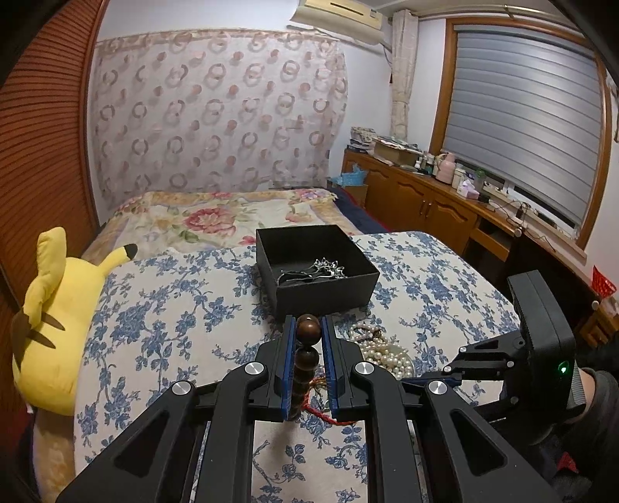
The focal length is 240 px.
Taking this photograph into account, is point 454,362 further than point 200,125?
No

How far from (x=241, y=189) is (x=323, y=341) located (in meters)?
2.164

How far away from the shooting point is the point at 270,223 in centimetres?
112.0

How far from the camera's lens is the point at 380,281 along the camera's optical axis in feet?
1.181

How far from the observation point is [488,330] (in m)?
0.288

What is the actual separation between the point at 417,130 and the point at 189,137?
2021 millimetres

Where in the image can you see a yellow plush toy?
(50,317)

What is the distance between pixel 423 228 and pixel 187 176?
1.925 meters

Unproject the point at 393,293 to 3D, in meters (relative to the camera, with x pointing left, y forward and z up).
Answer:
(-0.126, 0.341, -0.044)

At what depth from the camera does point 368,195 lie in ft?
6.574

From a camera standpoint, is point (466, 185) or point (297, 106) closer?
point (466, 185)

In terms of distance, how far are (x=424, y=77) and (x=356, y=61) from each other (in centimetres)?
67.4

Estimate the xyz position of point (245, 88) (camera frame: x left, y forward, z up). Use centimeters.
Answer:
(52.9, 153.5, 145.5)

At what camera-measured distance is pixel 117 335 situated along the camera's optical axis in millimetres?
205

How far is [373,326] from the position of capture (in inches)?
11.12

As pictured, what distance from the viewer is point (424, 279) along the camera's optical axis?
1.253 ft

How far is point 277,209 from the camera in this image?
1.258m

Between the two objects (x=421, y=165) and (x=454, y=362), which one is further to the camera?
(x=421, y=165)
